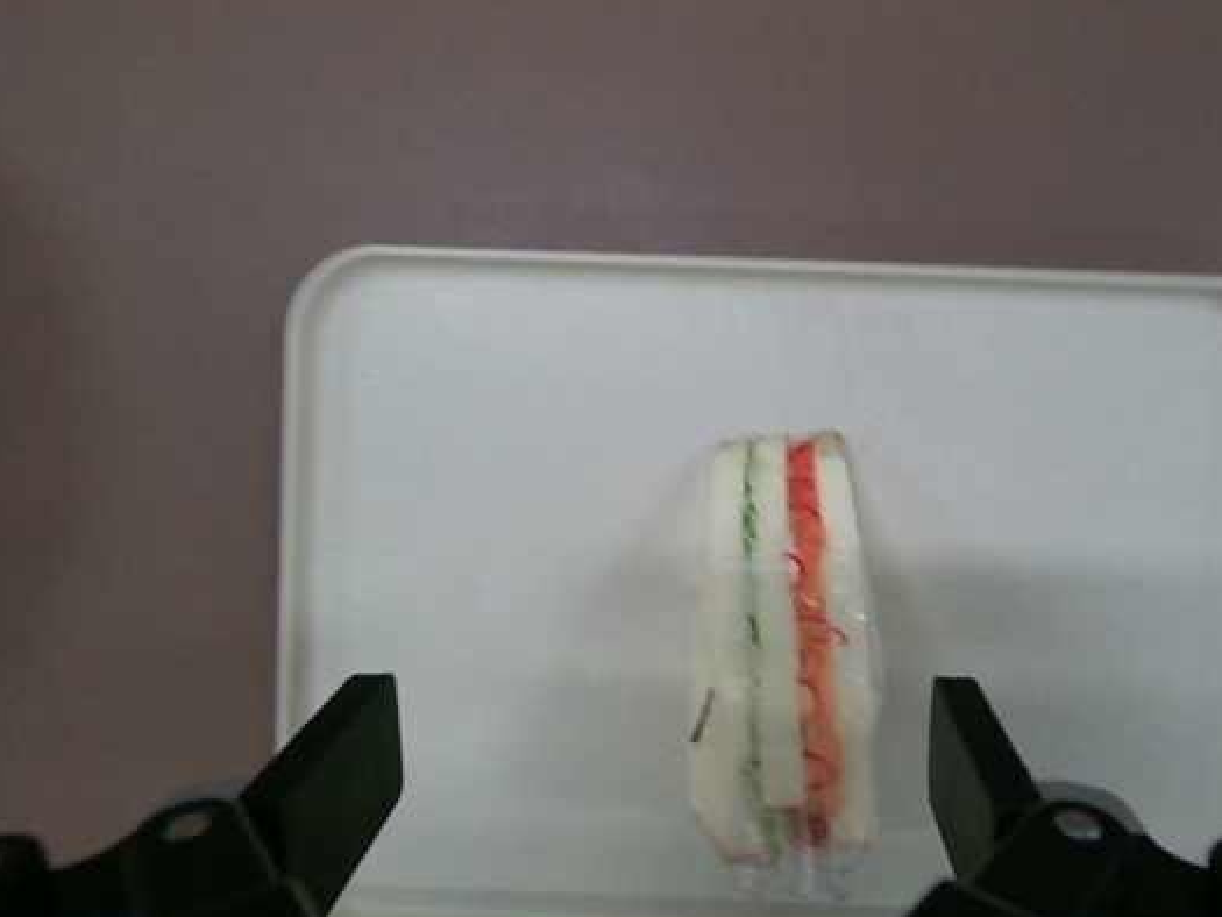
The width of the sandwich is 6.5cm.
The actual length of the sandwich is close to 14.2cm.
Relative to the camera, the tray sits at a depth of 34.3cm.
